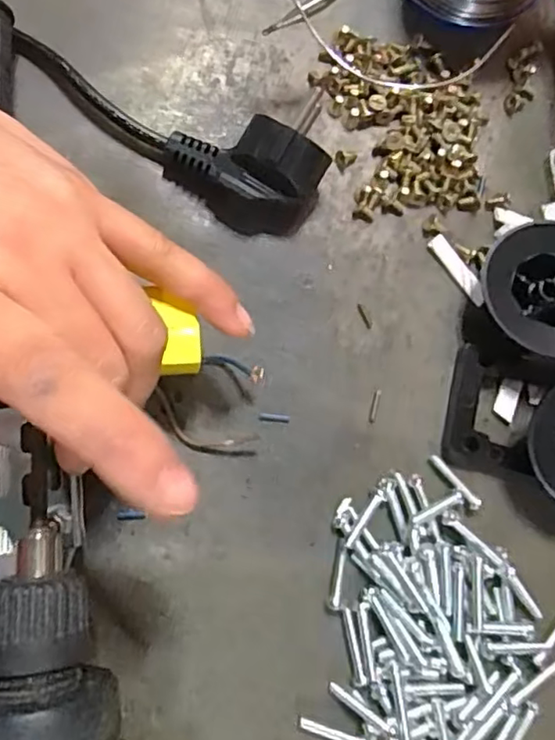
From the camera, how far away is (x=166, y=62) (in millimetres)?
232

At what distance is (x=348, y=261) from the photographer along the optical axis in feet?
0.786

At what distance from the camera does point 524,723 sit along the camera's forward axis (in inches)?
9.24

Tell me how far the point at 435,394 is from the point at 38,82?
205 mm

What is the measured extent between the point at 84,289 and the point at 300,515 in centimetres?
11.8

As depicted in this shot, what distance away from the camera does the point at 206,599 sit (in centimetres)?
22.3

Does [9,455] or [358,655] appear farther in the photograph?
[358,655]

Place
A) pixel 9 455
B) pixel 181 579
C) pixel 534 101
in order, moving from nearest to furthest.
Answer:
pixel 9 455 < pixel 181 579 < pixel 534 101

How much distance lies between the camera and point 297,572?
228 mm

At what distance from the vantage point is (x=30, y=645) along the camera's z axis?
0.163m

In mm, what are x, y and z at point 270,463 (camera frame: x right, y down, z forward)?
(-4, 32, 230)

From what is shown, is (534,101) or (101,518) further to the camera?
(534,101)

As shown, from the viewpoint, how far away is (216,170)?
0.711 ft

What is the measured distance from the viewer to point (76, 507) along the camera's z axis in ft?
0.651

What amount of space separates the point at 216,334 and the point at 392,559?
98 millimetres

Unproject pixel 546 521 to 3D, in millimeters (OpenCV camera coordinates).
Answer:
(95, 51, 245)

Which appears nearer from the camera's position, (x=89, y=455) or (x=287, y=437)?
(x=89, y=455)

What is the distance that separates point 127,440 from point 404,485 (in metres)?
0.131

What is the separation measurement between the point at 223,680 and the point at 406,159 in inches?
7.89

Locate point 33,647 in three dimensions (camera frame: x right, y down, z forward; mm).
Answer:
(-64, 69, 164)

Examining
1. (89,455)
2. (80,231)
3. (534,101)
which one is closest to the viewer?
(89,455)

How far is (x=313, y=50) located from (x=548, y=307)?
14.0cm

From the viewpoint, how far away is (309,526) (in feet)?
0.755
